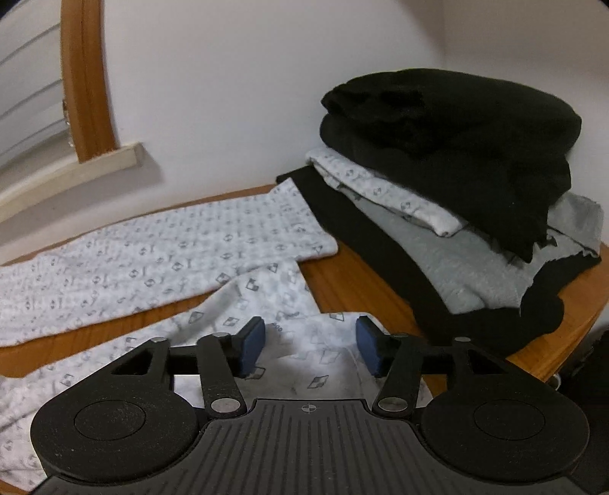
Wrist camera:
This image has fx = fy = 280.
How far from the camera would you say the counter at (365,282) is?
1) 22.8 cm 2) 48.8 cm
1)

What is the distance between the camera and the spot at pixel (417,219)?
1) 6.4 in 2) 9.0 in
2)

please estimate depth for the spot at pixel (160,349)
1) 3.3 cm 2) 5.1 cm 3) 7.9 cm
3)

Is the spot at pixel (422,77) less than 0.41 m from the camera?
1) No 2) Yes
2)

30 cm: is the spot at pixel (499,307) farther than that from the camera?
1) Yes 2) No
2)

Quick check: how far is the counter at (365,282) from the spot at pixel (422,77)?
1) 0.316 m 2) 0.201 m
2)

